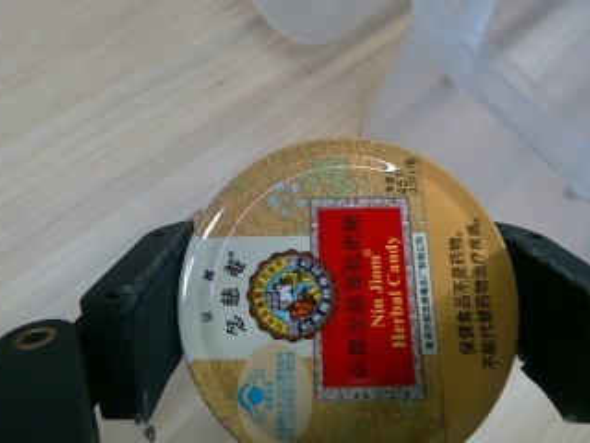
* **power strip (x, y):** Not in this picture
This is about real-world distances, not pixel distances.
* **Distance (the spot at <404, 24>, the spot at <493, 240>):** 228 mm
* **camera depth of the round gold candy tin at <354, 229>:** 82 mm
